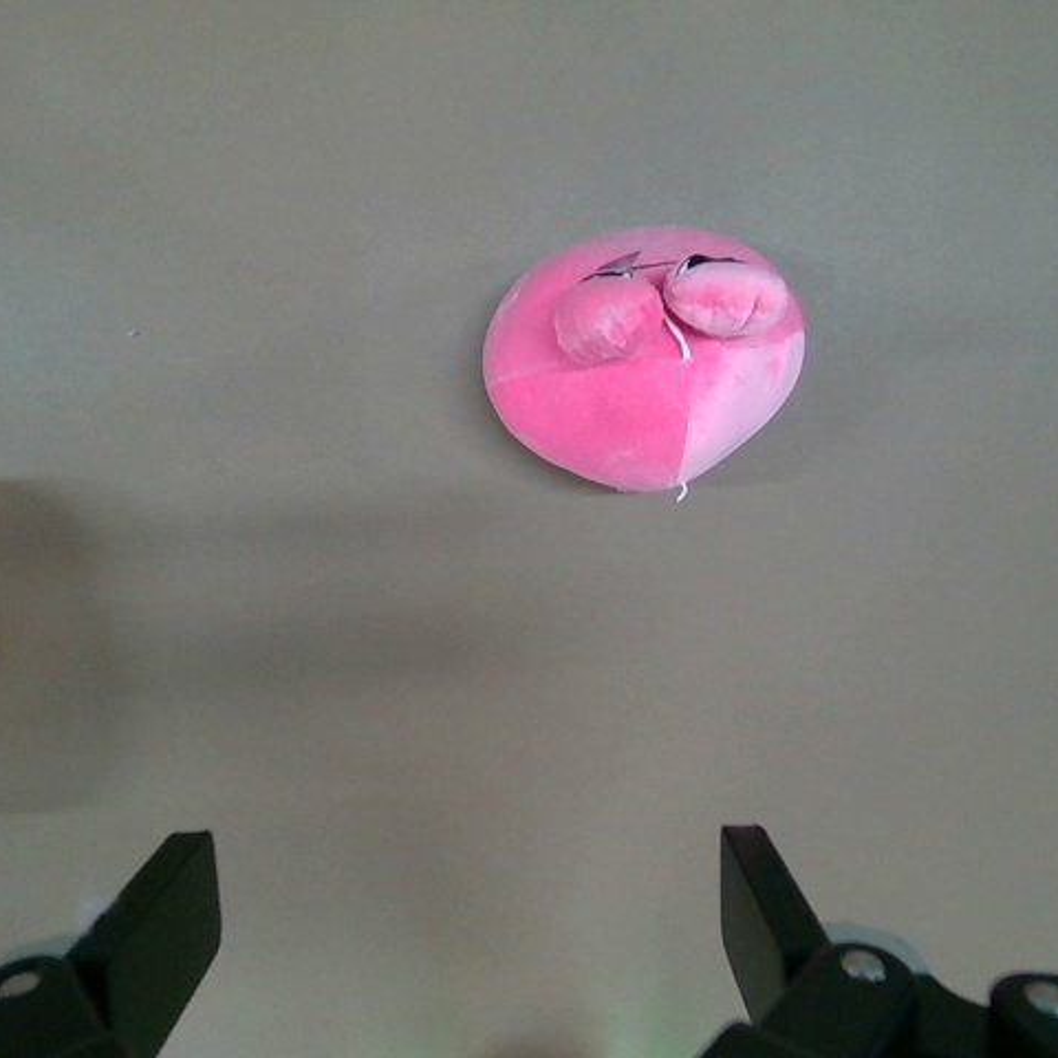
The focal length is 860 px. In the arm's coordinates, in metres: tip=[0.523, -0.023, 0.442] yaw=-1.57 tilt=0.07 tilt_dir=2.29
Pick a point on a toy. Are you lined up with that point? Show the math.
Toy: pixel (644, 347)
Where the gripper would land: (538, 514)
Offset right in the picture: about 0.059 m
Offset up in the picture: about 0.107 m
Picture right, in the arm's axes = (cos(yaw), sin(yaw)) = (cos(-1.57), sin(-1.57)) = (0.001, -1.000)
Picture up, in the arm's axes = (-sin(yaw), cos(yaw)) = (1.000, 0.001)
Move = offset right * picture right + offset up * picture up = 0.059 * (0.001, -1.000) + 0.107 * (1.000, 0.001) = (0.107, -0.059) m
Target = tip + move = (0.523, -0.023) + (0.107, -0.059) = (0.630, -0.082) m
Distance to move = sqrt(0.107^2 + (-0.059)^2) = 0.122 m
Lined up (within 0.02 m)? 0.122 >= 0.02, so no
